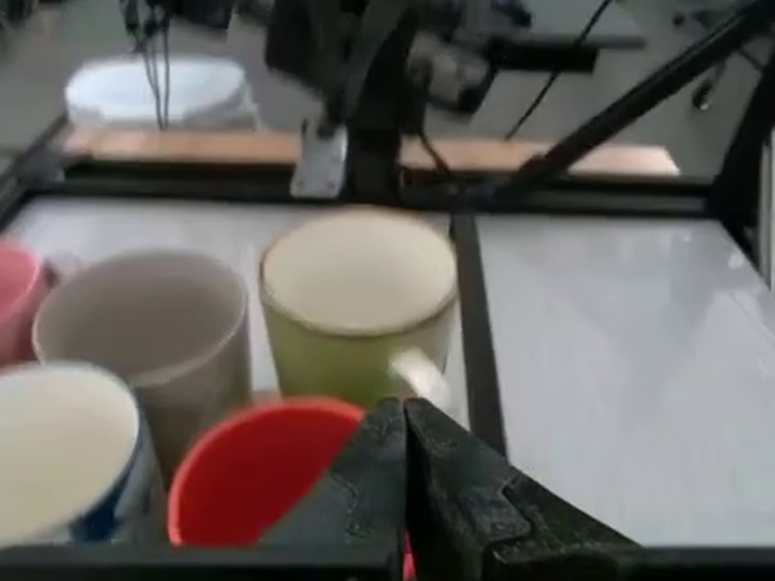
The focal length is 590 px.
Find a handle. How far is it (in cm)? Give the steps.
Location: (414, 370)
Opposite edges: (396, 353), (452, 400)
Size in the image = √((452 - 396)² + (400 - 353)²) = 73 px
Physical size ≈ 3.1 cm
Depth = focal length · physical size / size in the image = 590 · 3.1 / 73 = 25.1 cm
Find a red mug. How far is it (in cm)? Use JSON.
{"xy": [258, 461], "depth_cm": 23.2}
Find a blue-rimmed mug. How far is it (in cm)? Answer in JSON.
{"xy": [26, 467], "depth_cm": 20.7}
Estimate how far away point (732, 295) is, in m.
0.53
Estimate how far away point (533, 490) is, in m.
0.07
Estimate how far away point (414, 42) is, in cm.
32.9
